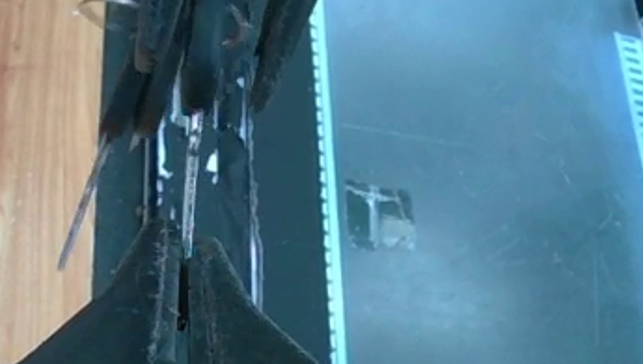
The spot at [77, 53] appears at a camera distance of 469 mm.
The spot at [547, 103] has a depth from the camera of 711 mm.
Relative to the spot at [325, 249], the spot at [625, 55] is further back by 271 mm.
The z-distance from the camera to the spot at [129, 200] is 467 mm.
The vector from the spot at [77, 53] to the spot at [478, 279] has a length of 323 mm.
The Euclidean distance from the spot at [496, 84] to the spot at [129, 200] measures 343 mm.
